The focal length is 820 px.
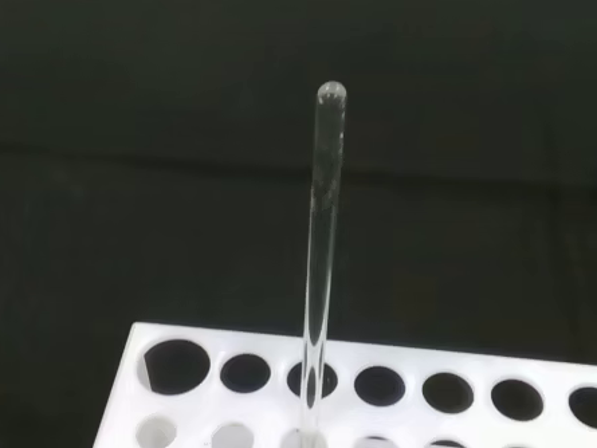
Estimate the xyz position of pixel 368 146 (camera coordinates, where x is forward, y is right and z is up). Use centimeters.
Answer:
(58.0, 4.9, 5.5)

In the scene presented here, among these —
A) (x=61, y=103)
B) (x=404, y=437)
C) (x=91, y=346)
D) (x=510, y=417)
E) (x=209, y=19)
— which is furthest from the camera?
(x=209, y=19)

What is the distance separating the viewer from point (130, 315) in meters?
0.474

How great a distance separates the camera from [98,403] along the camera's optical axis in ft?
1.421

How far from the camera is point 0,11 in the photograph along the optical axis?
69.2 cm

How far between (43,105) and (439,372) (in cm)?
38.9

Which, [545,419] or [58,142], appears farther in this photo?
[58,142]

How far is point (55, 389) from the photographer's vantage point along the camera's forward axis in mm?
439

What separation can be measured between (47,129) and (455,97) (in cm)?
29.9

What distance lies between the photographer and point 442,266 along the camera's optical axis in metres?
0.502

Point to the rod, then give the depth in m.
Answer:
(321, 282), 0.263 m

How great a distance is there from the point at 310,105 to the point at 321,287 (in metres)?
0.364

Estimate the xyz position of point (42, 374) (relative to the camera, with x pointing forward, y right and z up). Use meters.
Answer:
(0.445, -0.139, -0.082)

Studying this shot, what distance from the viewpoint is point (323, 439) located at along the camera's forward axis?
12.71 inches

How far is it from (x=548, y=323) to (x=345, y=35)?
312 millimetres

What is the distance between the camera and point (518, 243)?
0.517m

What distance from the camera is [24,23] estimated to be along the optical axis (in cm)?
68.0

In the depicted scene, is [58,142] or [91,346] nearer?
[91,346]
